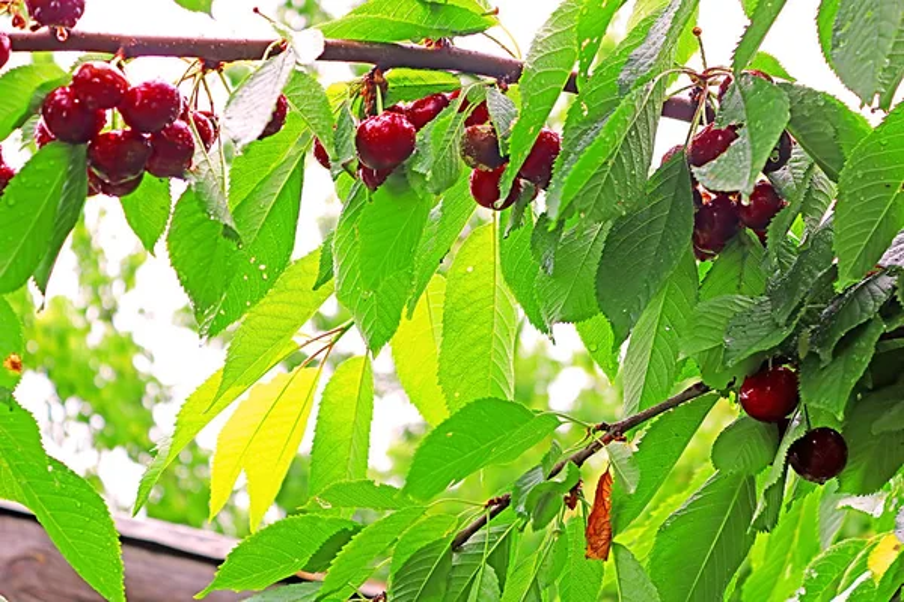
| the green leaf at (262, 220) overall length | 8.9 centimetres. |
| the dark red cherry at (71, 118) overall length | 2.1 centimetres. |
